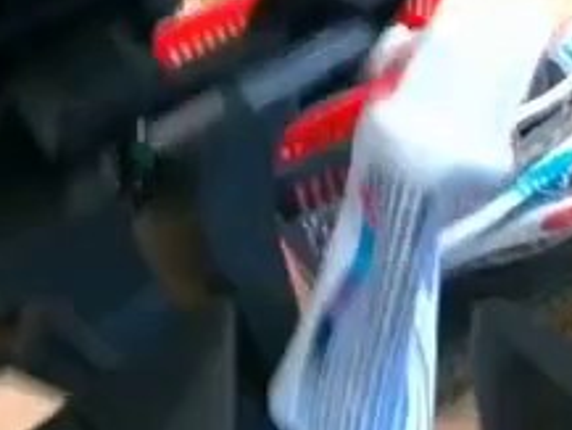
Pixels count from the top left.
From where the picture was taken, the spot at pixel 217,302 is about 10.3 centimeters away.
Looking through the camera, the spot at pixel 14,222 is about 13.9 centimeters away.
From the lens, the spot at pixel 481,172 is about 10.8 centimeters away.
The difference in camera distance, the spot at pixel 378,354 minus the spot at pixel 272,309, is -3.1 centimeters.
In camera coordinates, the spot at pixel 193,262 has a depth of 16.0 centimeters.
